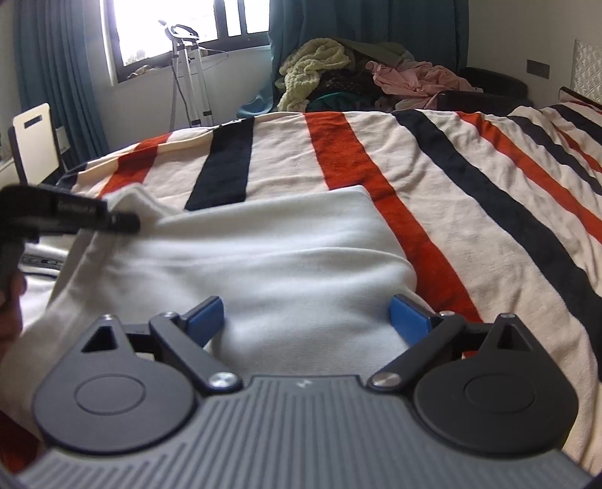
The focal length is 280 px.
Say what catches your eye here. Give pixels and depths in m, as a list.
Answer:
- striped bed (470, 211): 0.321 m

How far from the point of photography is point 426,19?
1.345m

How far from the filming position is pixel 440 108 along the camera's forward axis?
107.2 centimetres

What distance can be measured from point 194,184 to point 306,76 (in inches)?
41.39

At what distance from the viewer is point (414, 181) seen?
1.279ft

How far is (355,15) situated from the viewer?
1302 millimetres

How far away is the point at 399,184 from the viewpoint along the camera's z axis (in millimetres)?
382

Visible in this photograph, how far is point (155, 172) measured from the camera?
1.592ft

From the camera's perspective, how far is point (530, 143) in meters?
0.514

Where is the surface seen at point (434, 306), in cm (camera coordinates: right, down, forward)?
(10.7, 5.9, 21.0)

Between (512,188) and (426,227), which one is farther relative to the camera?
(512,188)

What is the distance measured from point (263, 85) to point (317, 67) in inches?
17.45

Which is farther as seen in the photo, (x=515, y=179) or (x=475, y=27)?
(x=475, y=27)

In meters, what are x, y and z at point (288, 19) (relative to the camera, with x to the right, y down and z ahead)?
(-0.100, -1.232, 1.250)

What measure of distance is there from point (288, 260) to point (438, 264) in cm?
15.7

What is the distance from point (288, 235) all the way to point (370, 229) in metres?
0.060

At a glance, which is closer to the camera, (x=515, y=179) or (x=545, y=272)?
(x=545, y=272)

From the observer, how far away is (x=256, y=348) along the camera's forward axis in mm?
130
